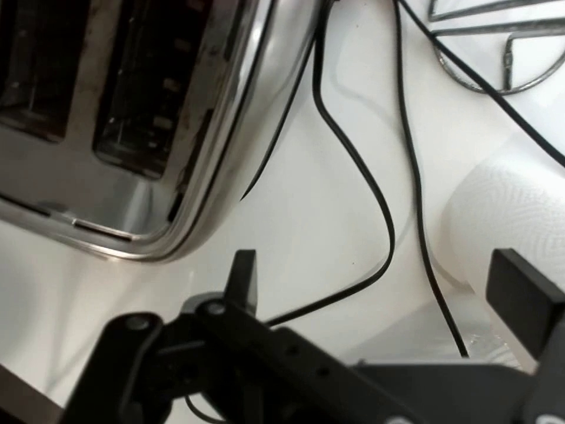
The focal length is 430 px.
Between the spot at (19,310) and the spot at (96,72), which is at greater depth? The spot at (19,310)
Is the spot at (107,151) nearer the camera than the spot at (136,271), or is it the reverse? The spot at (107,151)
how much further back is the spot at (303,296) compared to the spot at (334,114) 72 mm
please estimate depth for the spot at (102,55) 196 mm
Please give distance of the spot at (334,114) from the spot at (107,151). 221 mm
